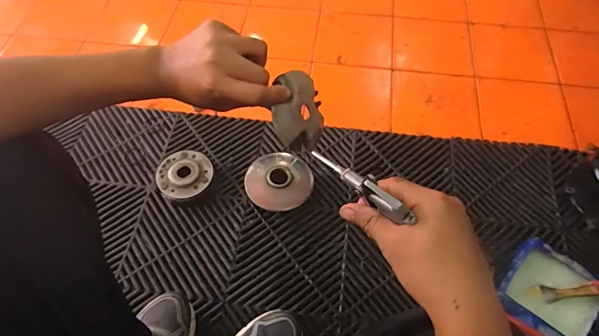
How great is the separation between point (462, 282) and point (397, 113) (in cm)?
67.2

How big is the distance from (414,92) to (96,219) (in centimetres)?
74.0

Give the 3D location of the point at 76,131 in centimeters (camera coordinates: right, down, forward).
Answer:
(-48.9, -7.9, 86.9)

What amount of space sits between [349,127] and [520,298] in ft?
1.516

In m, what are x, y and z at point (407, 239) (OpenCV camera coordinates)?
(0.081, 0.053, 0.296)

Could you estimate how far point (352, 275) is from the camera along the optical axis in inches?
28.19

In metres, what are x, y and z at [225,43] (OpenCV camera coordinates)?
(-0.069, -0.117, 0.371)

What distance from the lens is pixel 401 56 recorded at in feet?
3.229

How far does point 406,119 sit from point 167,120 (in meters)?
0.536

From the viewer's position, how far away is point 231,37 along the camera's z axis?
0.373m

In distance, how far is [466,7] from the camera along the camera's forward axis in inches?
41.43

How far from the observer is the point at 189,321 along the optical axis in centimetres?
64.8

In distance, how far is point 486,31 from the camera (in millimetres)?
1009

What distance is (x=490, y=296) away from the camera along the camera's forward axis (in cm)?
26.9

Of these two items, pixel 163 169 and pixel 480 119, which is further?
pixel 480 119

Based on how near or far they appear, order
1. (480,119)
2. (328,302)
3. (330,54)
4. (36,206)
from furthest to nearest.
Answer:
(330,54), (480,119), (328,302), (36,206)

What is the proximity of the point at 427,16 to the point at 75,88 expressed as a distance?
92.6 cm

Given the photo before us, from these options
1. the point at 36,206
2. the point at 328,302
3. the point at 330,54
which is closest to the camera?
the point at 36,206

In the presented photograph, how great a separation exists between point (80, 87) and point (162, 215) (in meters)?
0.446

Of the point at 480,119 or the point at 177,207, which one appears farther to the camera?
the point at 480,119

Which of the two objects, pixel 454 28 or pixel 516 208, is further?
pixel 454 28

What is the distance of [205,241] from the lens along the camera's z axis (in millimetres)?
755

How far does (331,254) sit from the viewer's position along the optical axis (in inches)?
29.11
